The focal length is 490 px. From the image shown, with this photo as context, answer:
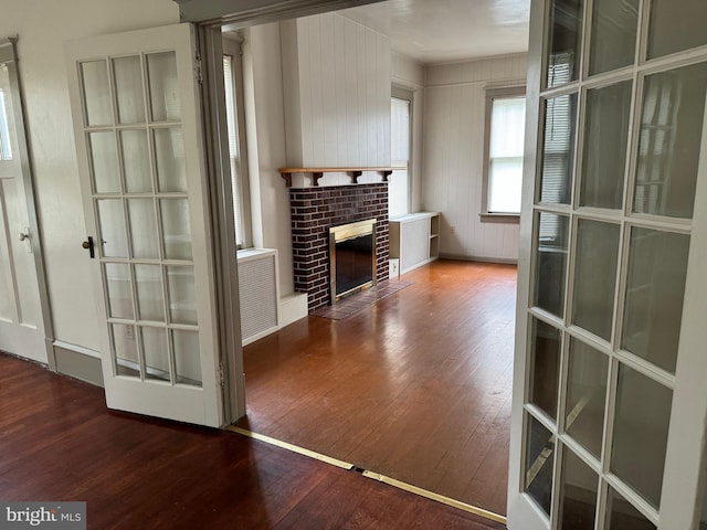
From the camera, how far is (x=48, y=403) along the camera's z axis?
9.82 ft

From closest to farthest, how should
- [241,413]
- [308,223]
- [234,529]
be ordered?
[234,529], [241,413], [308,223]

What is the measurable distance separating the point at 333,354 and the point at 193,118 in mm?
2073

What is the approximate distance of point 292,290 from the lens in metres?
4.68

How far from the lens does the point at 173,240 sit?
256cm

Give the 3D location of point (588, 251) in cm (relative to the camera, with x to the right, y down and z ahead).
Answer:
(71, -4, 147)

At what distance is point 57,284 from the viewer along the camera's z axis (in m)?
3.25

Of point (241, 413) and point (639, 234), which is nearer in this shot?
point (639, 234)

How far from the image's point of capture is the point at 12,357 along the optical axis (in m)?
3.73

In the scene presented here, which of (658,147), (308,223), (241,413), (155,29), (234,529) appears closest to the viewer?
(658,147)

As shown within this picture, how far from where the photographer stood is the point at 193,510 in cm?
205

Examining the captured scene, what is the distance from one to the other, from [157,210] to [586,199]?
1.98 meters

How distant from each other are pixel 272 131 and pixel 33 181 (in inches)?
73.5

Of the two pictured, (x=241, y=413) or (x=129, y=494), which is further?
(x=241, y=413)

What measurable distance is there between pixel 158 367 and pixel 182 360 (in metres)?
0.18

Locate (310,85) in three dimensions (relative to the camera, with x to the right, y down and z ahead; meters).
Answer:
(-0.38, -1.62, 4.43)

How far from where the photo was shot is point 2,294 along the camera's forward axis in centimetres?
370

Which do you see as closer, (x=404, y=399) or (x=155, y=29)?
(x=155, y=29)

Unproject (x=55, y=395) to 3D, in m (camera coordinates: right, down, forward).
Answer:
(-1.88, 0.83, 3.09)

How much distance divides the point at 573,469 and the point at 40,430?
2.70m

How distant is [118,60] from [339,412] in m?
2.21

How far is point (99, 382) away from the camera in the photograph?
3197 mm

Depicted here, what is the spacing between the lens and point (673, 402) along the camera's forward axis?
113 centimetres
